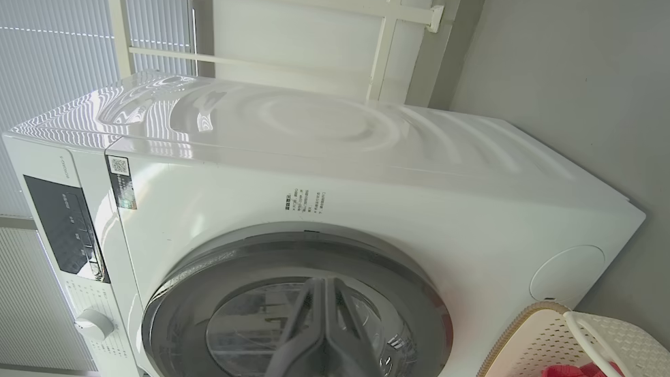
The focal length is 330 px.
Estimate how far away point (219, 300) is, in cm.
46.3
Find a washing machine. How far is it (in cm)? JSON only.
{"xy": [219, 190], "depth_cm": 38.1}
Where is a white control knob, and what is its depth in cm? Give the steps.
Location: (94, 324)
Opposite edges: (81, 314), (105, 337)
Span in the image = sqrt((105 - 81)^2 + (337 - 314)^2) = 33 px
Actual span ≈ 5.2 cm
Distance = focal length * actual span / span in the image = 330 * 5.2 / 33 = 52.0 cm
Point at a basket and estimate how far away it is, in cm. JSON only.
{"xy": [555, 337], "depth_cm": 47.1}
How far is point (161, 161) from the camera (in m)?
0.36
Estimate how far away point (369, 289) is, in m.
0.44
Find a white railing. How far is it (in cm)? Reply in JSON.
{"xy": [388, 9], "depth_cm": 93.8}
